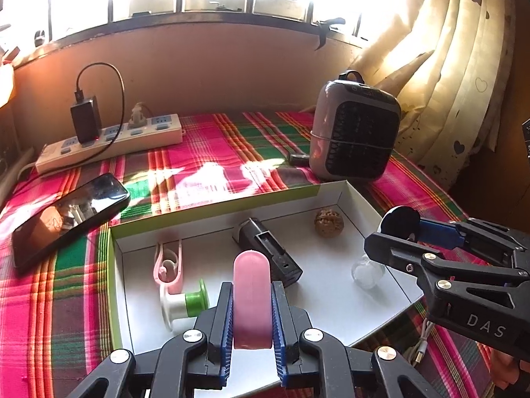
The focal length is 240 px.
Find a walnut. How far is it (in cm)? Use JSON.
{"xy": [329, 222], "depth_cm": 21.9}
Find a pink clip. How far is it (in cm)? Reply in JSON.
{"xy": [167, 269], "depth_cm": 17.8}
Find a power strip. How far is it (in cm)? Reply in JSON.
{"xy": [163, 130], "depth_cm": 32.3}
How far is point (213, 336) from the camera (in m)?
0.080
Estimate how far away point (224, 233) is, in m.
0.222
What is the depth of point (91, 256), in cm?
19.1
